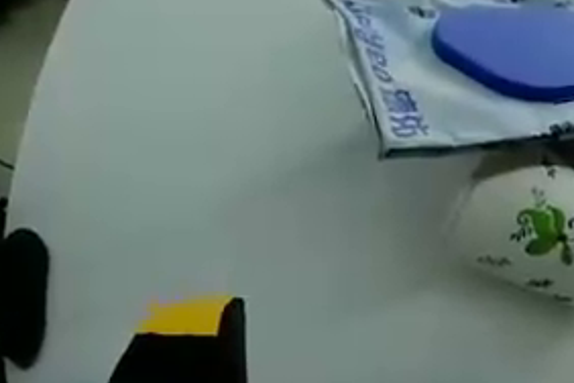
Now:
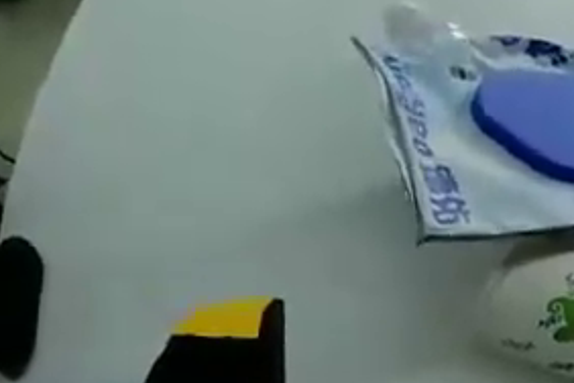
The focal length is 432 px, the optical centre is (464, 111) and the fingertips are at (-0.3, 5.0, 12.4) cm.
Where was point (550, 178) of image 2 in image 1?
[509, 97]
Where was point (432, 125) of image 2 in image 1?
[391, 55]
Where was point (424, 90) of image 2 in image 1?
[383, 27]
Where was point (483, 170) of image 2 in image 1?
[442, 91]
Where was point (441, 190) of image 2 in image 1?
[400, 110]
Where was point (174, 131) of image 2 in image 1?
[159, 112]
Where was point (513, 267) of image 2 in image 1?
[479, 182]
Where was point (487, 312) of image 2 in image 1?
[457, 229]
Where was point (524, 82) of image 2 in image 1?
[483, 16]
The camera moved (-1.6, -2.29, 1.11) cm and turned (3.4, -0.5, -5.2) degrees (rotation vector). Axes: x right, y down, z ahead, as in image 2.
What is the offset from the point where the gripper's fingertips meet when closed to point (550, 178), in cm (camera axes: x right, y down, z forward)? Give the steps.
In image 1: (509, 97)
Lens distortion: small
Corrected for the turn = (509, 97) rotated by (-3.4, 0.5, 5.2) degrees = (513, 127)
Disparity in y = 127 - 178 = -51 px
Pixels from centre = 127 - 111 = 16 px
Depth = (focal length * move down - pixels from centre * move ahead) / disparity = (432 * (-2.29) - 16 * 1.11) / (-51) = (-989.28 - 17.76) / (-51) = -1007.04 / (-51) = 19.7 cm
Right of the camera = (x - centre x) * depth / focal length = (550 - 464) * 19.7 / 432 = 3.9 cm
Down from the camera = (y - centre y) * depth / focal length = (178 - 111) * 19.7 / 432 = 3.1 cm
From the fingertips = (right, down, depth) - fingertips = (3.9, 3.1, 19.7) - (-0.3, 5.0, 12.4) = (4.2, -1.9, 7.3) cm
Would closing now pinch that exact spot? no
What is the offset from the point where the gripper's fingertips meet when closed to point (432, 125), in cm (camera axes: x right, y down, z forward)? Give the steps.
In image 1: (391, 55)
Lens distortion: small
Corrected for the turn = (391, 55) rotated by (-3.4, 0.5, 5.2) degrees = (399, 75)
Disparity in y = 75 - 125 = -50 px
Pixels from centre = 75 - 111 = -36 px
Depth = (focal length * move down - pixels from centre * move ahead) / disparity = (432 * (-2.29) - (-36) * 1.11) / (-50) = (-989.28 - (-39.96)) / (-50) = -949.32 / (-50) = 19.0 cm
Right of the camera = (x - centre x) * depth / focal length = (432 - 464) * 19.0 / 432 = -1.4 cm
Down from the camera = (y - centre y) * depth / focal length = (125 - 111) * 19.0 / 432 = 0.6 cm
From the fingertips = (right, down, depth) - fingertips = (-1.4, 0.6, 19.0) - (-0.3, 5.0, 12.4) = (-1.1, -4.4, 6.6) cm
Would closing now pinch that exact spot? no
